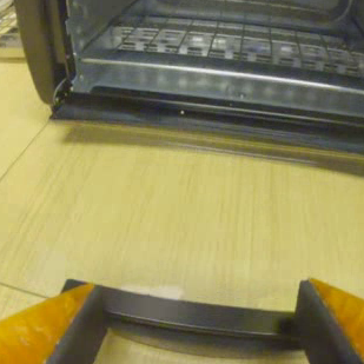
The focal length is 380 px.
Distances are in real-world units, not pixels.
Find the distance between the point at column 261, row 231 and the point at column 271, row 254. No need to be exact. Answer: 21 millimeters
I need to know which of the black toaster oven near column 268, row 20 and the point at column 261, row 231 is farther from the camera. Answer: the black toaster oven near column 268, row 20
What's the depth to the point at column 6, row 216? No need to be exact. Answer: 234 millimeters
Checking: how far is the point at column 6, row 216 from the black toaster oven near column 268, row 20? No need to be exact. Answer: 354 millimeters
The point at column 169, row 290 further away than the point at column 114, row 89? Answer: nope
